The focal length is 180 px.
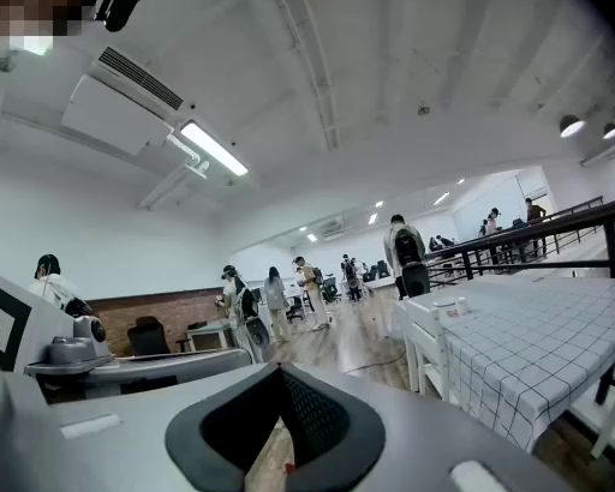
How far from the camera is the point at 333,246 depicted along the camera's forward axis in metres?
5.167

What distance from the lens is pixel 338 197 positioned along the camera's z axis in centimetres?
333.7

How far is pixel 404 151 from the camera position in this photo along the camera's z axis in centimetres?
302.4

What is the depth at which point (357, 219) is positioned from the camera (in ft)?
16.125

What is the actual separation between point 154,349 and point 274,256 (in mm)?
3619

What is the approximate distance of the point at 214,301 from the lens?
121.38 inches

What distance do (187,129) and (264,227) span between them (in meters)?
2.329

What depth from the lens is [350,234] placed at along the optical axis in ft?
16.841

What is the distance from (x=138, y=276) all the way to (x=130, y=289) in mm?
236

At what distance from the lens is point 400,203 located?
4629 mm

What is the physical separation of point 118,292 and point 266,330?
2.140 metres

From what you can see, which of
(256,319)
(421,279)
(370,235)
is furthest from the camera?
(370,235)

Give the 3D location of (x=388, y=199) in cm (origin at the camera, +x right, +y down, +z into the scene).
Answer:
(143.6, -83.4, 314.6)

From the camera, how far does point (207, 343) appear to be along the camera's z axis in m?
2.319

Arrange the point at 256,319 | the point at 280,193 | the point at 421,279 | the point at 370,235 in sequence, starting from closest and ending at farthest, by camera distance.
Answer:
1. the point at 421,279
2. the point at 256,319
3. the point at 280,193
4. the point at 370,235

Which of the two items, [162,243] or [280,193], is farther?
[280,193]

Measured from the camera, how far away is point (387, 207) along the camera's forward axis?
4745 millimetres

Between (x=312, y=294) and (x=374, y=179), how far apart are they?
2.572m

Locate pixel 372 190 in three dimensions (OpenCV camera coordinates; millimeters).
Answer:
(1170, -1005, 3194)

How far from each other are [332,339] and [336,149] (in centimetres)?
343.5

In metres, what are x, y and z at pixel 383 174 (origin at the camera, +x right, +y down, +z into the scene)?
(1.368, -1.289, 3.140)

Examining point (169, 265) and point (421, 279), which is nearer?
point (421, 279)

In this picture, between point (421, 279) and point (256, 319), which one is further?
point (256, 319)
